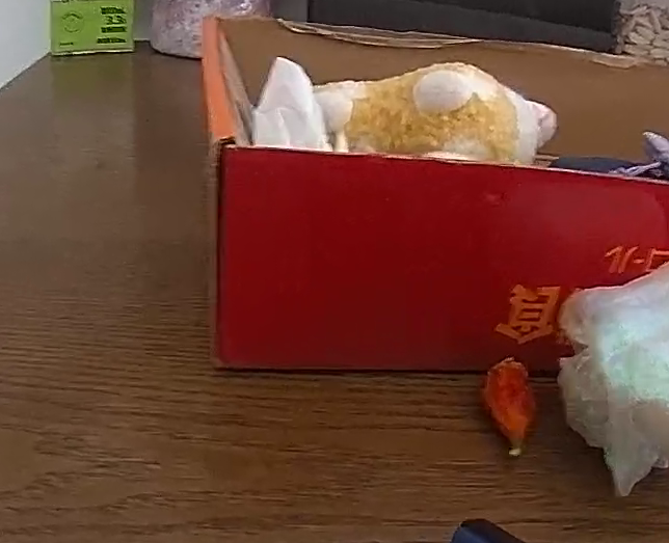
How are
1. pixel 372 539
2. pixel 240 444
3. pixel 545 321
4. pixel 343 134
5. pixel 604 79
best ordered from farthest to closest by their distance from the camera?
pixel 604 79
pixel 343 134
pixel 545 321
pixel 240 444
pixel 372 539

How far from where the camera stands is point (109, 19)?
0.611 meters

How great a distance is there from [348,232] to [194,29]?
17.73 inches

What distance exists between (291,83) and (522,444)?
0.139 meters

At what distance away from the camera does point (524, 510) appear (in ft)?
0.632

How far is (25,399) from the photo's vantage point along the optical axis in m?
0.209

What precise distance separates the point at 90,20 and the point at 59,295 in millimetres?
422

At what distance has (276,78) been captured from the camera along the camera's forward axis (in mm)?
264

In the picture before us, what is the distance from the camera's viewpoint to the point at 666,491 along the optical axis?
8.06 inches

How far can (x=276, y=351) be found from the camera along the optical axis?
22.9 centimetres

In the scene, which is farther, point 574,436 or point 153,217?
point 153,217

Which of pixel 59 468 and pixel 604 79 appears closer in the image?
pixel 59 468

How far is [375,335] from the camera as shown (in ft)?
0.757

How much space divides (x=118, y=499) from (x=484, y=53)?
32.9 centimetres

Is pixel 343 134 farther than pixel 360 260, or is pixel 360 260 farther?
pixel 343 134

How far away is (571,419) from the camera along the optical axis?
216mm

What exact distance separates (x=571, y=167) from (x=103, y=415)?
24.9cm

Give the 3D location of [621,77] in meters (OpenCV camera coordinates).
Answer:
(0.176, -0.118, 0.438)

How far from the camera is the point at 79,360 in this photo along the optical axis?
23.0 cm

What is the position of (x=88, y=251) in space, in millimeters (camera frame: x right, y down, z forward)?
(-96, -9, 295)

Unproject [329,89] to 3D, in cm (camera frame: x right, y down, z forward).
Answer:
(-0.1, -7.7, 32.3)

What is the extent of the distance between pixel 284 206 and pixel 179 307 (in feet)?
0.253

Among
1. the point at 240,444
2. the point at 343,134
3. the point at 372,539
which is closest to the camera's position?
the point at 372,539
